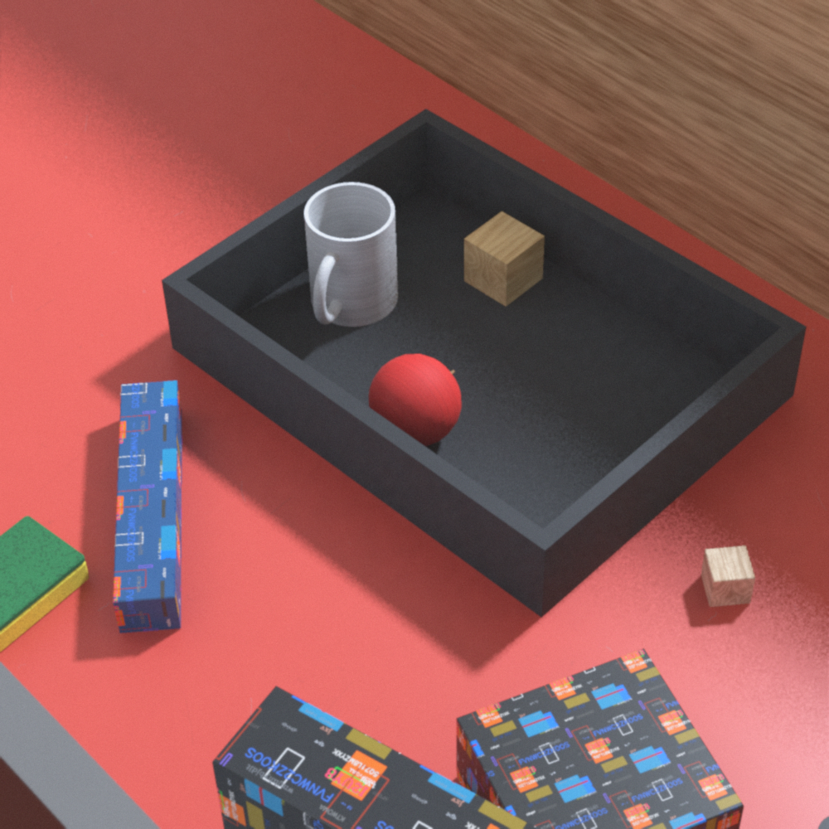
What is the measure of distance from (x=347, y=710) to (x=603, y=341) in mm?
405

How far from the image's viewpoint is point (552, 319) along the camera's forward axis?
150.4 centimetres

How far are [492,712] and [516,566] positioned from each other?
149 millimetres

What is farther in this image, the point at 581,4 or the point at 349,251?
the point at 581,4

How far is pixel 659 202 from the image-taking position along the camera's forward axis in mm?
1871

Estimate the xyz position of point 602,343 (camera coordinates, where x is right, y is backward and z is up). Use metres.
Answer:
(0.152, -1.483, 0.057)

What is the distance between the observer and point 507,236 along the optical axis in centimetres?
150.5

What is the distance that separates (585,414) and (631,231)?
0.513ft

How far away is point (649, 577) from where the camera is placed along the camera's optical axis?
4.334ft

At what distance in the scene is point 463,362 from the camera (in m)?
1.471

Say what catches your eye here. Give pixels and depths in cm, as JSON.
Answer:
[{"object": "cube", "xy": [503, 258], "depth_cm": 148.7}, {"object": "block", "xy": [728, 576], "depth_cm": 128.3}]

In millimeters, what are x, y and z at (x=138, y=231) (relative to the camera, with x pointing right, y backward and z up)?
(-241, -1594, 159)

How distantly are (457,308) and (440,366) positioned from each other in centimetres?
14.7

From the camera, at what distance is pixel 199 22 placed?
1.810m

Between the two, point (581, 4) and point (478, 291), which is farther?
point (581, 4)

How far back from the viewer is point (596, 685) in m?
1.174

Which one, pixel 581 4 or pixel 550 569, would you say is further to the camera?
pixel 581 4

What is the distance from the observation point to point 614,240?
1.476 metres
